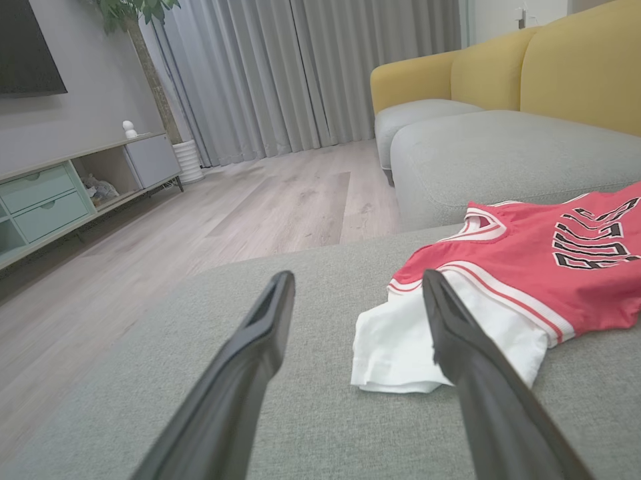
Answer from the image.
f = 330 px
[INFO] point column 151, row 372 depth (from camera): 30 cm
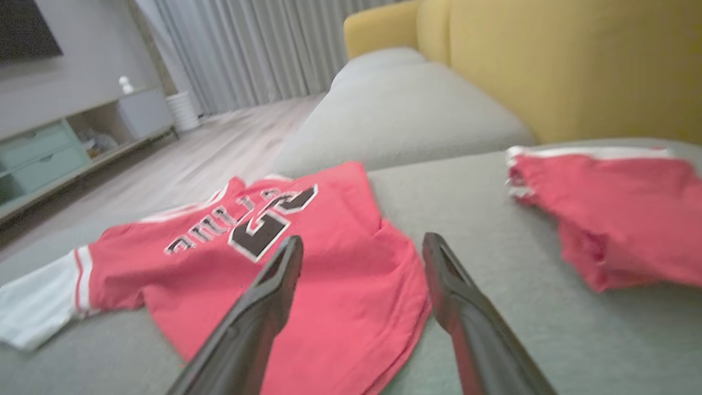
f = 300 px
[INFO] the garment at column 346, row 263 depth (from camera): 23 cm
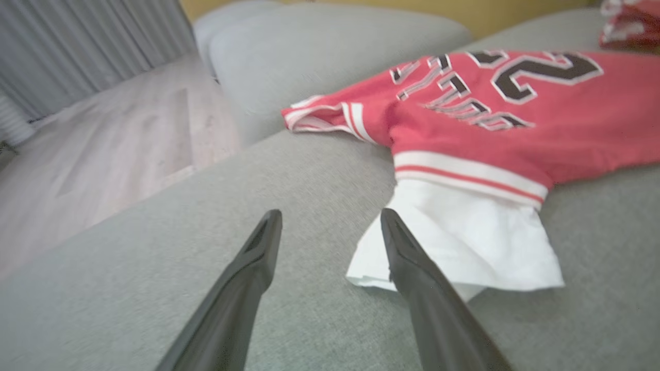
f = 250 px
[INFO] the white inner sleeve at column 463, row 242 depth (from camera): 14 cm
